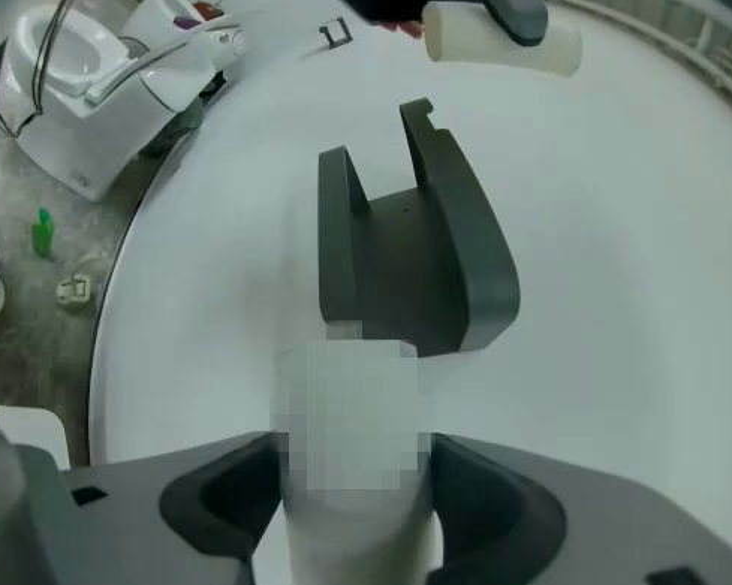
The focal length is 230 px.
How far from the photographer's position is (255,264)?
0.284 meters

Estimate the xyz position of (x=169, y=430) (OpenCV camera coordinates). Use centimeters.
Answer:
(-30.6, 20.2, 24.1)

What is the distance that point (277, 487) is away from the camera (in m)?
0.069

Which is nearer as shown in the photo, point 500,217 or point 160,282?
point 500,217

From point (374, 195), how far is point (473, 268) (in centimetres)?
20.6

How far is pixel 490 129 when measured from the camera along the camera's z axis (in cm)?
24.9

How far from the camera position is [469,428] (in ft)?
0.458

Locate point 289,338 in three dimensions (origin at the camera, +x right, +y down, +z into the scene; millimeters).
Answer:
(-79, 47, 223)

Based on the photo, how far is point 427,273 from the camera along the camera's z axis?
18.8cm

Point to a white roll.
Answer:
[355,573]

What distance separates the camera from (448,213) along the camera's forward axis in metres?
0.095

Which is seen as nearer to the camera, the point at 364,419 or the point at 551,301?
the point at 364,419

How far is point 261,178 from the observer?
1.168 ft

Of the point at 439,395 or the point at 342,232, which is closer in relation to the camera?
the point at 342,232

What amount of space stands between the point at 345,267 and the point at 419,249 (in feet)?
0.324

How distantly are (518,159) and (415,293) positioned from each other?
209 mm

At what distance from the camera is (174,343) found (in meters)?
0.297

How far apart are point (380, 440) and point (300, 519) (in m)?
0.047
